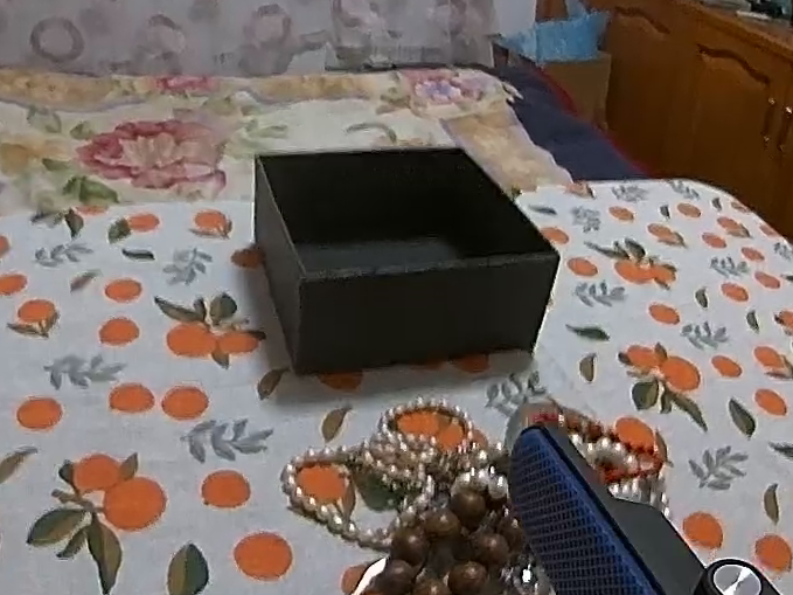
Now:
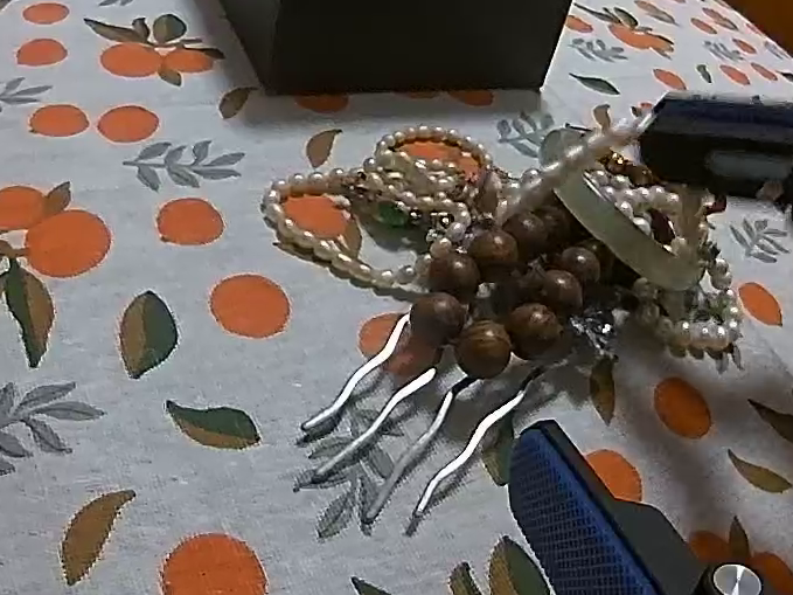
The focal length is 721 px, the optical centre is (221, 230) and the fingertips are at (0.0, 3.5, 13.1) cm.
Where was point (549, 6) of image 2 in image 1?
[535, 286]
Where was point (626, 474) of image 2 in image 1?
out of view
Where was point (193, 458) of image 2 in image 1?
out of view
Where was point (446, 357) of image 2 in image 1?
out of view
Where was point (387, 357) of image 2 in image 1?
out of view
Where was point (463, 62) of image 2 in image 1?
[462, 336]
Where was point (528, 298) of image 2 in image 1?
[466, 557]
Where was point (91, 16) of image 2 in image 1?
[160, 296]
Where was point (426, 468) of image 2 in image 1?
out of view
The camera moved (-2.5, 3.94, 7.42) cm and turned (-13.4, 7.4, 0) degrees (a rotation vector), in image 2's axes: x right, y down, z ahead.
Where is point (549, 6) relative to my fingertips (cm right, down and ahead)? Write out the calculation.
In image 1: (535, 286)
Lens distortion: too large to triangulate
Depth by eye ≈ 25.7 cm
Right of the camera ≈ 13.1 cm
Down from the camera ≈ -9.0 cm
Offset = (right, down, depth) - fingertips = (13.1, -9.0, 25.7) - (0.0, 3.5, 13.1) = (13.1, -12.5, 12.6) cm
Between the fingers? no
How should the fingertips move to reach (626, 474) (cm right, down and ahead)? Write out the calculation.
In image 1: out of view, so can't triangulate
Depth by eye ≈ 15.7 cm
Right of the camera ≈ 10.5 cm
Down from the camera ≈ 6.3 cm
Offset = (right, down, depth) - fingertips = (10.5, 6.3, 15.7) - (0.0, 3.5, 13.1) = (10.5, 2.8, 2.6) cm
Between the fingers? no
